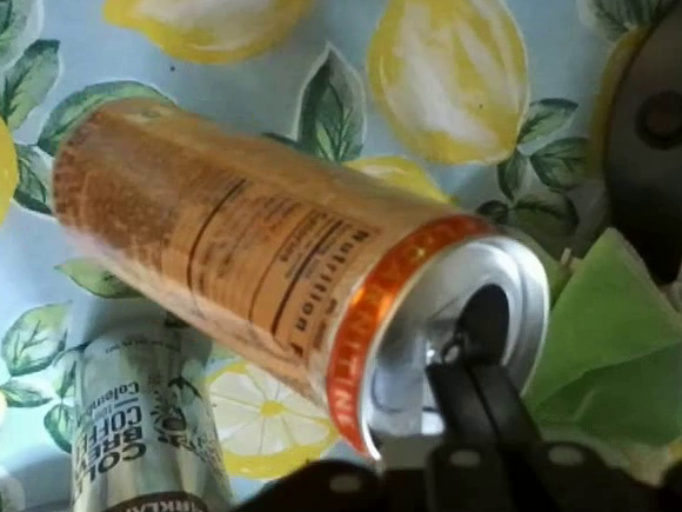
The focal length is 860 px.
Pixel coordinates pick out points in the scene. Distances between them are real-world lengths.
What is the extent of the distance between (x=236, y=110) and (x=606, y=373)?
21.0cm

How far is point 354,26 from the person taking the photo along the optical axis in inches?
13.85

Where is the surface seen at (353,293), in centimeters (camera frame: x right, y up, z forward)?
(0.2, -0.7, 16.6)

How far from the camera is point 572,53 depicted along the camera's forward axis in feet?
1.25

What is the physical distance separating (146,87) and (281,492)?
0.25 meters

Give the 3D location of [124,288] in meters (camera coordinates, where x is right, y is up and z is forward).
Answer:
(-0.094, -0.015, 0.372)

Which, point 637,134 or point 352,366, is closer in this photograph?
point 352,366

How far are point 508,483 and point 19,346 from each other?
299 mm

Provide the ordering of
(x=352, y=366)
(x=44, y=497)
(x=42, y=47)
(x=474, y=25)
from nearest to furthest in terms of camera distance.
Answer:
(x=352, y=366), (x=42, y=47), (x=474, y=25), (x=44, y=497)

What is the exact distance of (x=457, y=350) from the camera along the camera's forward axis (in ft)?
0.58

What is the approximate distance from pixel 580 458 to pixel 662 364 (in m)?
0.31

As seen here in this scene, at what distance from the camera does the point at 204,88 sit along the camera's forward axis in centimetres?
34.7

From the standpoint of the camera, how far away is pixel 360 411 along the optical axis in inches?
6.51

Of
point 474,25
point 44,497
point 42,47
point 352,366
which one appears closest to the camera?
point 352,366

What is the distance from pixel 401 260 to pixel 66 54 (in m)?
0.21

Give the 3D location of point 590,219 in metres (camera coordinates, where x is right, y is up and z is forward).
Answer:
(0.119, 0.017, 0.417)

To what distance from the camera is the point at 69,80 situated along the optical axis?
332 millimetres

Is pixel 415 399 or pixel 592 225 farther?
pixel 592 225

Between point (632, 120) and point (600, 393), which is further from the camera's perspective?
point (600, 393)

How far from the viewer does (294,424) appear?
421 mm

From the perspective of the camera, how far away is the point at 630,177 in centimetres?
39.0

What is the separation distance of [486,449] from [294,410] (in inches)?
11.68

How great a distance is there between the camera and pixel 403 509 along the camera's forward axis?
0.12 meters
